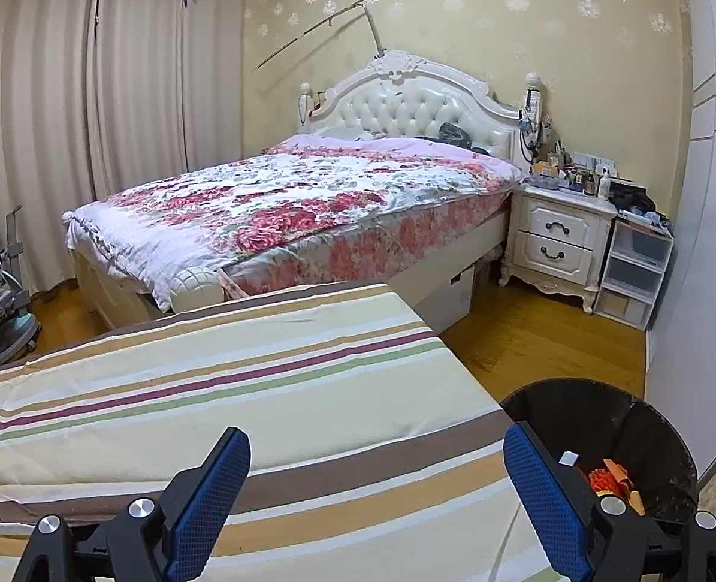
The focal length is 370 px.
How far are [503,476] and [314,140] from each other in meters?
2.457

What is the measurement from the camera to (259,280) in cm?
68.2

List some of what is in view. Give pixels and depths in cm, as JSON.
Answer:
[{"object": "bin", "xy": [665, 460], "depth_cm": 29.5}, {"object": "striped cream cloth", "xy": [192, 388], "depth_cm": 32.0}]

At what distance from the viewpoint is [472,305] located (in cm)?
169.9

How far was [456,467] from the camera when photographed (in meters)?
0.233

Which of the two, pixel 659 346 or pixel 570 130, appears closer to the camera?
pixel 659 346

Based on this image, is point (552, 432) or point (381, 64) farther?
point (381, 64)

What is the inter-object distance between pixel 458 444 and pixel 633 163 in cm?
210.7

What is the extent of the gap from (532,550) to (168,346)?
406mm

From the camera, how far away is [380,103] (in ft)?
7.627

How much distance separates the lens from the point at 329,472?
237 mm

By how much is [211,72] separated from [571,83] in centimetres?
269.8

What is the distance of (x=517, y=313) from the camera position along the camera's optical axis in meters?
1.625

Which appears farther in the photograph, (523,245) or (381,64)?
(381,64)

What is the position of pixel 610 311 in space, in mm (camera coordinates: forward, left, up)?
(1558, -1284, -68)

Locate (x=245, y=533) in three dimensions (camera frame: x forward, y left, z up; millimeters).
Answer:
(191, 76, -153)

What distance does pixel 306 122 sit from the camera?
9.227 ft

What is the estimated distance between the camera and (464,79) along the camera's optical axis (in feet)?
6.318
